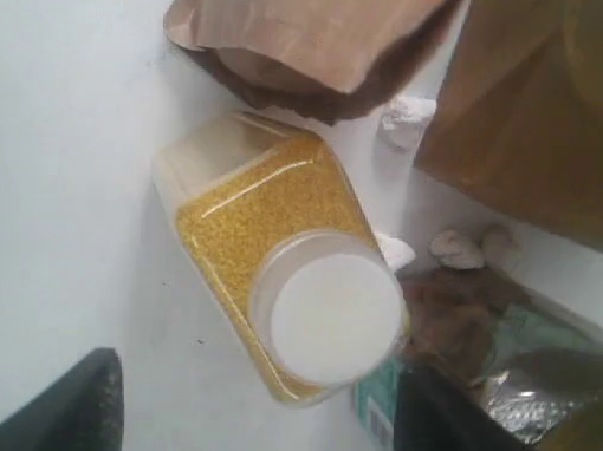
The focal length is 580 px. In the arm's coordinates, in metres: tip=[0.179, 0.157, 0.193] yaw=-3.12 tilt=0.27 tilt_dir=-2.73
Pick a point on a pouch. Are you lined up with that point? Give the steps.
Pouch: at (302, 44)
Going straight down, the gripper lands at: (213, 304)
Offset right in the picture ≈ 0.022 m
Offset up in the picture ≈ 0.074 m
Picture right, in the arm's axes = (cos(yaw), sin(yaw)) = (cos(-3.12), sin(-3.12)) = (-1.000, -0.022)
Picture up, in the arm's axes = (-sin(yaw), cos(yaw)) = (0.022, -1.000)
Move = offset right × picture right + offset up × picture up = 0.022 × (-1.000, -0.022) + 0.074 × (0.022, -1.000) = (-0.020, -0.074) m
Target = tip + move = (0.179, 0.157) + (-0.020, -0.074) = (0.159, 0.083) m
Distance to move = √((-0.020)² + (-0.074)²) = 0.077 m
Lined up (within 0.02 m)? 0.077 ≥ 0.02, so no
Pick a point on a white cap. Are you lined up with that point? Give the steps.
White cap: at (335, 315)
Going straight down, the gripper lands at: (213, 304)
Offset right in the picture ≈ 0.026 m
Offset up in the picture ≈ 0.005 m
Picture right, in the arm's axes = (cos(yaw), sin(yaw)) = (cos(-3.12), sin(-3.12)) = (-1.000, -0.022)
Picture up, in the arm's axes = (-sin(yaw), cos(yaw)) = (0.022, -1.000)
Move = offset right × picture right + offset up × picture up = 0.026 × (-1.000, -0.022) + 0.005 × (0.022, -1.000) = (-0.026, -0.006) m
Target = tip + move = (0.179, 0.157) + (-0.026, -0.006) = (0.153, 0.151) m
Distance to move = √((-0.026)² + (-0.006)²) = 0.027 m
Lined up (within 0.02 m)? 0.027 ≥ 0.02, so no
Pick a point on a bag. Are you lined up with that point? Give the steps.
Bag: at (549, 116)
Going straight down, the gripper lands at: (213, 304)
Offset right in the picture ≈ 0.146 m
Offset up in the picture ≈ 0.054 m
Picture right, in the arm's axes = (cos(yaw), sin(yaw)) = (cos(-3.12), sin(-3.12)) = (-1.000, -0.022)
Picture up, in the arm's axes = (-sin(yaw), cos(yaw)) = (0.022, -1.000)
Move = offset right × picture right + offset up × picture up = 0.146 × (-1.000, -0.022) + 0.054 × (0.022, -1.000) = (-0.145, -0.057) m
Target = tip + move = (0.179, 0.157) + (-0.145, -0.057) = (0.034, 0.100) m
Distance to move = √((-0.145)² + (-0.057)²) = 0.156 m
Lined up (within 0.02 m)? 0.156 ≥ 0.02, so no
